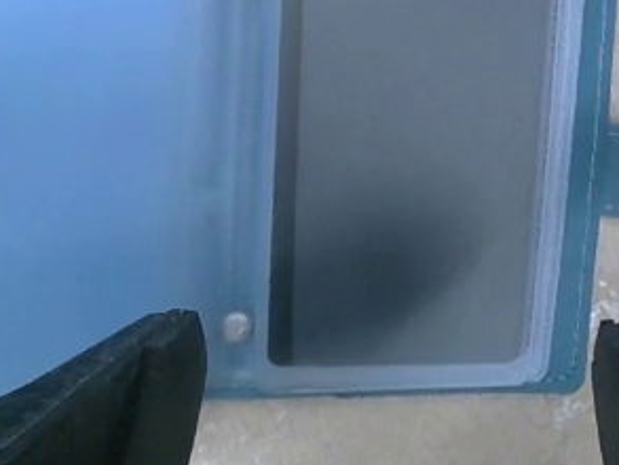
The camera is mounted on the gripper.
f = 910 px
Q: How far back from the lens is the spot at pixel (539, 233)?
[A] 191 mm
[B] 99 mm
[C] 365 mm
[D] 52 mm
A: A
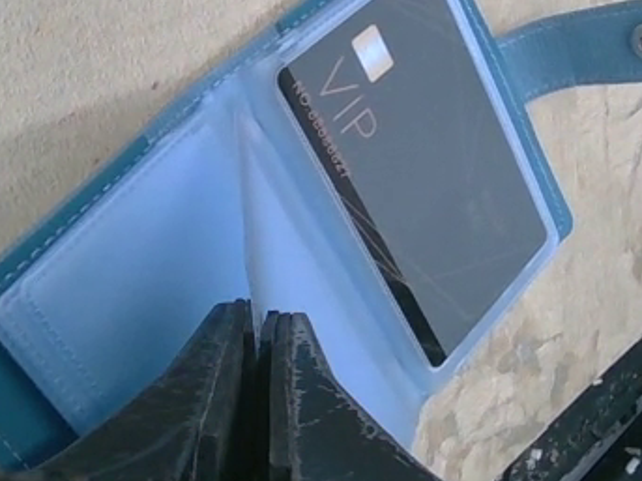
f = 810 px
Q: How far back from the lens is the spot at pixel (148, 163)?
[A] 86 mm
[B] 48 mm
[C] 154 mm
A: C
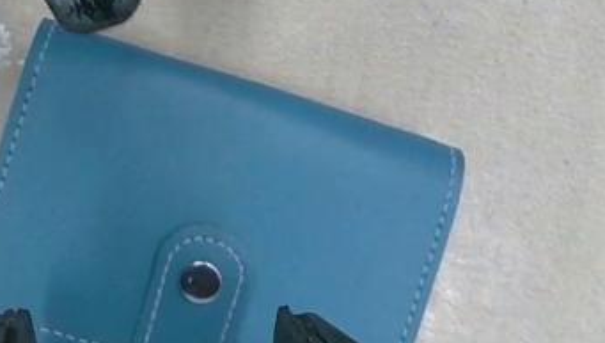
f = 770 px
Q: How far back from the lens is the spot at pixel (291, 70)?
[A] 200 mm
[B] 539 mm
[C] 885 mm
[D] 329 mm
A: A
